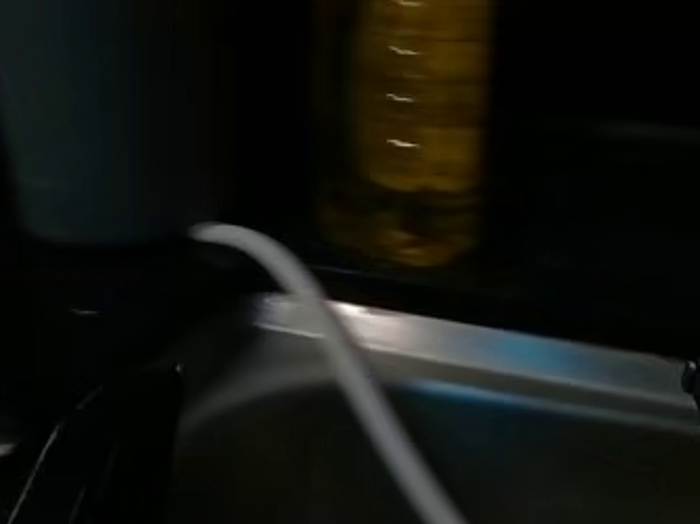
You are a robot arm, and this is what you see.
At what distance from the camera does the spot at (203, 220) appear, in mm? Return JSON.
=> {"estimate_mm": 424}
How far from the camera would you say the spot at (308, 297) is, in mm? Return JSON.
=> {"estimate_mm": 383}
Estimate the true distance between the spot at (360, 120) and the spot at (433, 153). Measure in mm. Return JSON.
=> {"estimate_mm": 41}
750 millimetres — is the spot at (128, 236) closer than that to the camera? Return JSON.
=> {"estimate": true}
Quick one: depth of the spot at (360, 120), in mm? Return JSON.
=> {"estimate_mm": 411}
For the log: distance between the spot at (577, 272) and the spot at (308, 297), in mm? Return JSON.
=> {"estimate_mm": 126}
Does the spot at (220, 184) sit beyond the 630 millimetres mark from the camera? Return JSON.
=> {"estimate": false}
